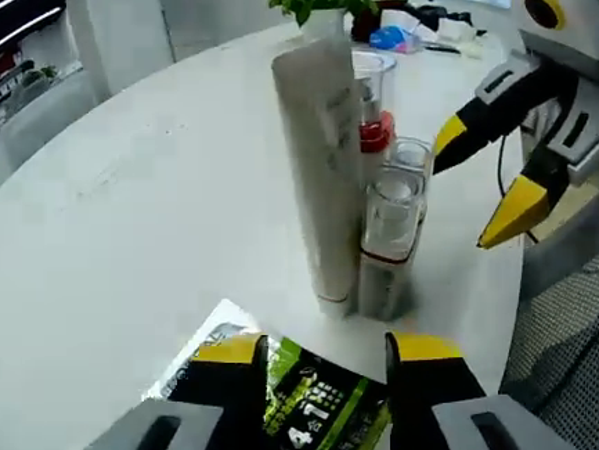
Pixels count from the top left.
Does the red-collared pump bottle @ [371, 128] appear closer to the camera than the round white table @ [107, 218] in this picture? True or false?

true

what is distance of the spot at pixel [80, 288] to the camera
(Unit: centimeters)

26.2 cm

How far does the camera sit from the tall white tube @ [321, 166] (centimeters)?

11.3 cm

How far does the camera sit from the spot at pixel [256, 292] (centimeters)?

24.1 cm

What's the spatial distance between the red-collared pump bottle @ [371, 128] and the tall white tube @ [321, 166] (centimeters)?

5.7 cm

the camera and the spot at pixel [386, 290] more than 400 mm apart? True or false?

false

